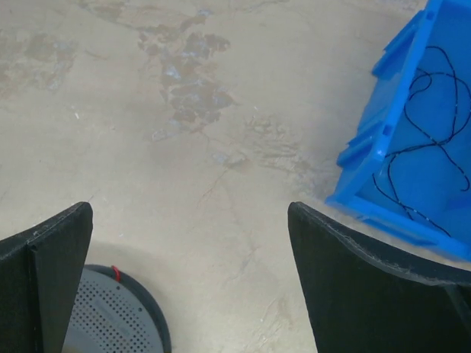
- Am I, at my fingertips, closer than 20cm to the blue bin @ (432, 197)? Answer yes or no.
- no
